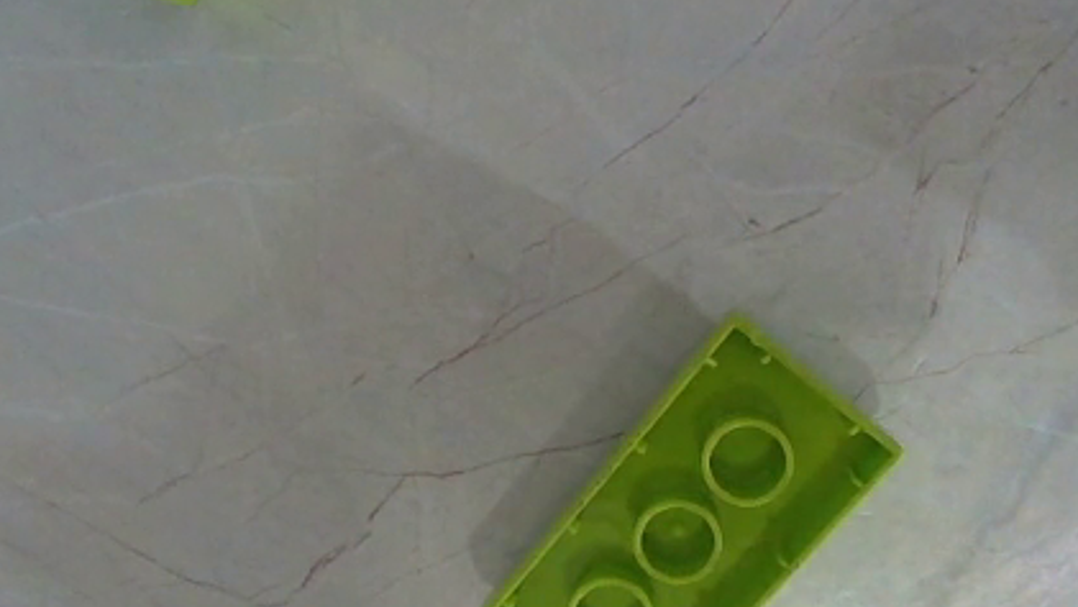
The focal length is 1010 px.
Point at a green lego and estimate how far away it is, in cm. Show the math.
Location: (751, 457)
Edge pixels: (603, 470), (761, 604)
Apparent span = sqrt((761 - 603)**2 + (604 - 470)**2) = 207 px
Real span ~ 3.1 cm
Distance = focal length * real span / apparent span = 1010 * 3.1 / 207 = 15.1 cm
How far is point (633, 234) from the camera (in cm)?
15.2
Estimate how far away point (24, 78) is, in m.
0.16
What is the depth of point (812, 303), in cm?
15.1
